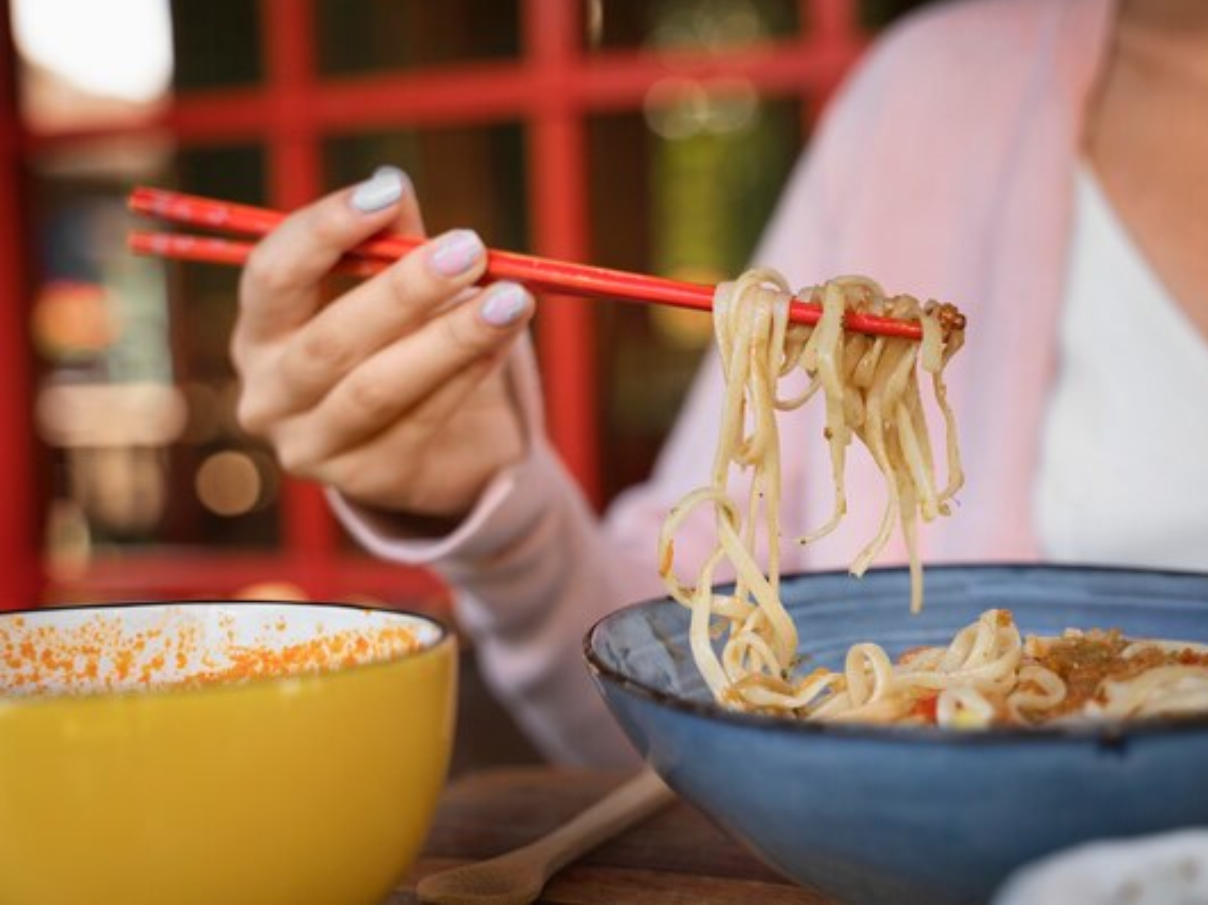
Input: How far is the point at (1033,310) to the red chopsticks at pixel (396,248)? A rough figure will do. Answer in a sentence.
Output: The point at (1033,310) and the red chopsticks at pixel (396,248) sit about 30 cm from each other.
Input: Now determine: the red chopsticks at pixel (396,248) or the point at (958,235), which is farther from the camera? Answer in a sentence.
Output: Checking the red chopsticks at pixel (396,248) against the point at (958,235), the farther from the camera turns out to be the point at (958,235).
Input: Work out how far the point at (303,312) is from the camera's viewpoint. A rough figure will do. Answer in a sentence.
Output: The camera sees the point at (303,312) at a depth of 61 cm.
